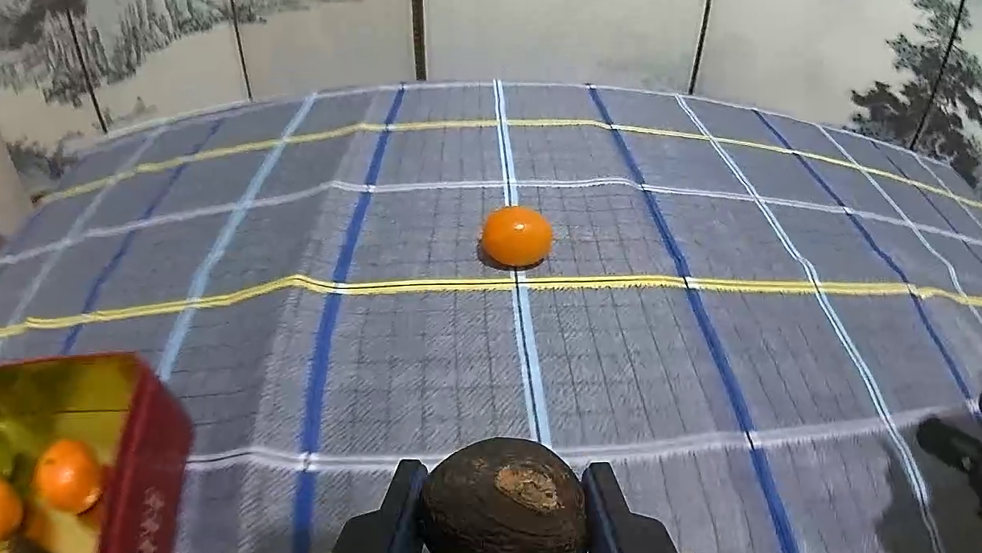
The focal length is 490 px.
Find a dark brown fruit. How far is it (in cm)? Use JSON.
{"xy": [502, 510], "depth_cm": 9.3}
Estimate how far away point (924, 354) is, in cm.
25.1
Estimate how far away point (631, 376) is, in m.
0.237
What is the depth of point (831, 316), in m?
0.270
